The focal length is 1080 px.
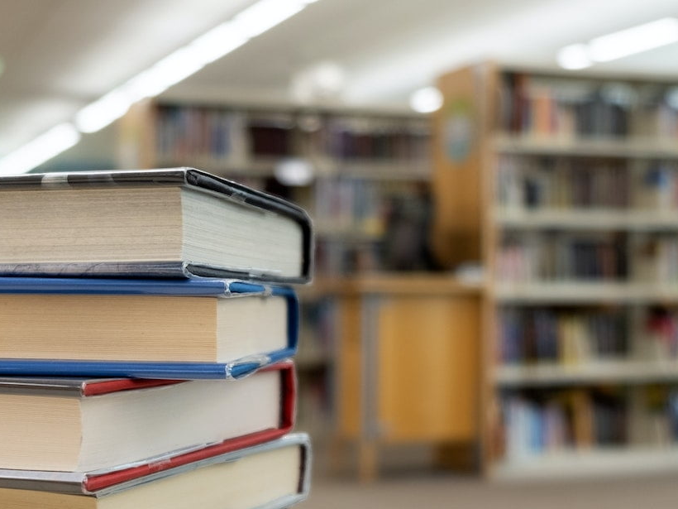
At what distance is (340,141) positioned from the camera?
226 inches

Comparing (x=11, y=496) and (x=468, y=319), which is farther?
(x=468, y=319)

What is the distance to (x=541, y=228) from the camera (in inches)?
206

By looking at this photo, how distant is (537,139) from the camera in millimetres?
4966

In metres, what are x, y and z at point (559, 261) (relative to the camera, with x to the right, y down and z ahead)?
(1.02, 0.04, 5.15)

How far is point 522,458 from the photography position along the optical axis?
4.83 meters

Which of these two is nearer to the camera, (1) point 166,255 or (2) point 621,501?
(1) point 166,255

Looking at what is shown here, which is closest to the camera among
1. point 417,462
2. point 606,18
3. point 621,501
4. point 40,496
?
point 40,496

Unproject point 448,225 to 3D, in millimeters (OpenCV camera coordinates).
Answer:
(515, -134, 5214)

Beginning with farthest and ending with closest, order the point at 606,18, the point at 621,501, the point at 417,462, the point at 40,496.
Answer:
the point at 606,18 > the point at 417,462 > the point at 621,501 > the point at 40,496

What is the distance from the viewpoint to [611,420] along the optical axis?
5.07m

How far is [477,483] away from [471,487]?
9cm

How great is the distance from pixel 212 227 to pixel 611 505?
157 inches

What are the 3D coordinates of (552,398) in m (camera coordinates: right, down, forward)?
(0.99, 0.68, 5.12)

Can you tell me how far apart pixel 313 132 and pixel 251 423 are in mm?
5188

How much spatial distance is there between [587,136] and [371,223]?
1185mm

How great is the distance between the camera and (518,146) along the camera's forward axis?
4923mm

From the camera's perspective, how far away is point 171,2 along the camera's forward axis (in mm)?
8354

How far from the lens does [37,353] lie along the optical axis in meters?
0.40

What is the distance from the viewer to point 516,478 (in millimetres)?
4708

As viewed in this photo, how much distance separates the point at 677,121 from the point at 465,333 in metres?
1.51

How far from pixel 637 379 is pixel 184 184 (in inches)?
201

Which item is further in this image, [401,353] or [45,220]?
[401,353]
